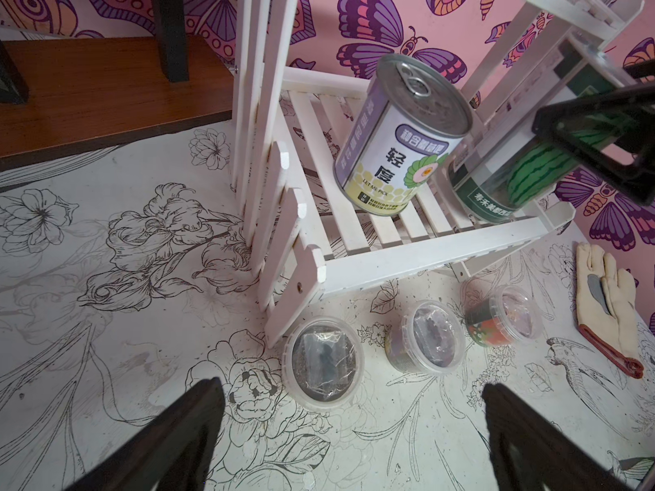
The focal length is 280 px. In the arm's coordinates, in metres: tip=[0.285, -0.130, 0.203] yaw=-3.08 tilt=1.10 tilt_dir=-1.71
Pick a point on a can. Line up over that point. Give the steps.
Can: at (413, 121)
Where the gripper would land: (272, 421)
Error right in the image ≈ 0.029 m
Error up in the image ≈ 0.133 m
Image right, in the arm's axes = (cos(yaw), sin(yaw)) = (cos(-3.08), sin(-3.08)) = (-0.998, -0.062)
Image up, in the arm's axes = (-sin(yaw), cos(yaw)) = (0.062, -0.998)
Move = error right × image right + error up × image up = 0.029 × (-0.998, -0.062) + 0.133 × (0.062, -0.998) = (-0.021, -0.135) m
Target = tip + move = (0.285, -0.130) + (-0.021, -0.135) = (0.264, -0.265) m
Distance to move = √((-0.021)² + (-0.135)²) = 0.137 m
Lined up before moving (within 0.02 m)? 0.137 ≥ 0.02, so no
